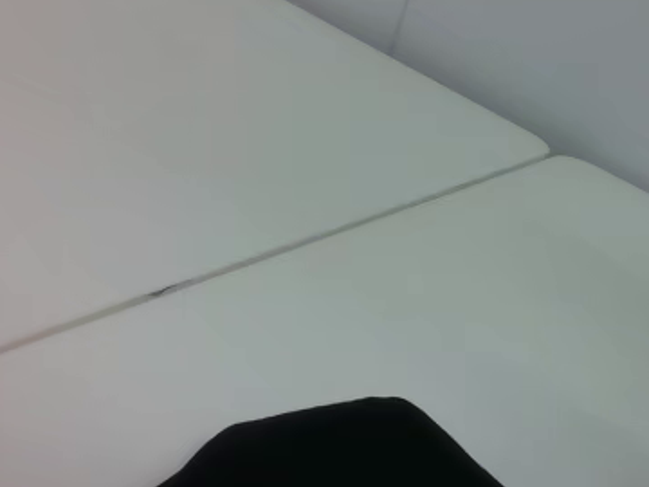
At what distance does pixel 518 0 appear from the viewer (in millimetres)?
871

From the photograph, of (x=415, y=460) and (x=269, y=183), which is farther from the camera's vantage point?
(x=269, y=183)

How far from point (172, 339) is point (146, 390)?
0.04 metres

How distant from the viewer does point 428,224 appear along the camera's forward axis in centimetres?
66.4

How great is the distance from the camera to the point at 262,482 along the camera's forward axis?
0.41 m

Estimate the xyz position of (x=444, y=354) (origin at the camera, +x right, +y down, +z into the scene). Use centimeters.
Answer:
(5.9, 5.5, 53.5)

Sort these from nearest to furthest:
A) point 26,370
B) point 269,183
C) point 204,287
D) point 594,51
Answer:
point 26,370 → point 204,287 → point 269,183 → point 594,51

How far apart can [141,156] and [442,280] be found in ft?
0.59

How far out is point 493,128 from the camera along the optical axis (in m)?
0.86

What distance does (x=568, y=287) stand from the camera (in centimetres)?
64.8

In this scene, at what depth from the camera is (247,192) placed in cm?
62.6

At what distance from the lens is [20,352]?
0.44 metres

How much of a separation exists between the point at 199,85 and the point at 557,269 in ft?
0.88

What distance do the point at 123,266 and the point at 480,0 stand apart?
0.48 meters

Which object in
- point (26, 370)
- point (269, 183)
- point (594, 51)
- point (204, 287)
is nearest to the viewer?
point (26, 370)

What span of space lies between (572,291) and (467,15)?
33.6 cm

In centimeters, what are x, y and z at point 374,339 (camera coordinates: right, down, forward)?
(2.4, 4.7, 52.6)

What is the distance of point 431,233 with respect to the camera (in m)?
0.66

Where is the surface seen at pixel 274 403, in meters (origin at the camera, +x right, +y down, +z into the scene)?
(-0.021, 0.066, 0.457)

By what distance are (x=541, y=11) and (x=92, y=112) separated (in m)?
0.39

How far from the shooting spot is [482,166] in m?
0.78

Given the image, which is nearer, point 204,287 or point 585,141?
point 204,287

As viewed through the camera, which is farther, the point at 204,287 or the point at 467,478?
the point at 204,287
